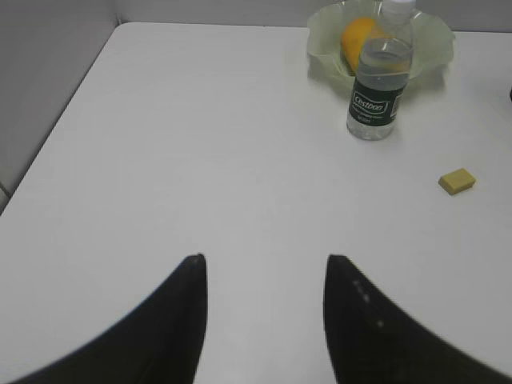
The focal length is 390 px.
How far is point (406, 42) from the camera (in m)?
0.41
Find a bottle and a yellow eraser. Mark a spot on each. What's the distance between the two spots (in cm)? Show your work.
Bottle: at (386, 52), depth: about 41.7 cm
Yellow eraser: at (456, 182), depth: about 43.4 cm
Difference in the image plane: about 15.9 cm
Depth difference = 43.4 - 41.7 = 1.7 cm
Total distance = sqrt(difference in the image plane^2 + depth difference^2) = sqrt(15.9^2 + 1.7^2) = 16.0 cm
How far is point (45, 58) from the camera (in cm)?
50.3
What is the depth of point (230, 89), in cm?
57.1
